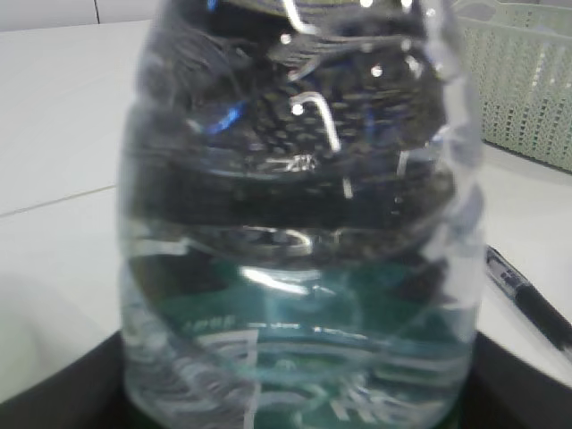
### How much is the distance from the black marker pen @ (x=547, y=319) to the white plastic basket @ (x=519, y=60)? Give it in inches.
8.0 inches

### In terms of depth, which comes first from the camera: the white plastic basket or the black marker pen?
the black marker pen

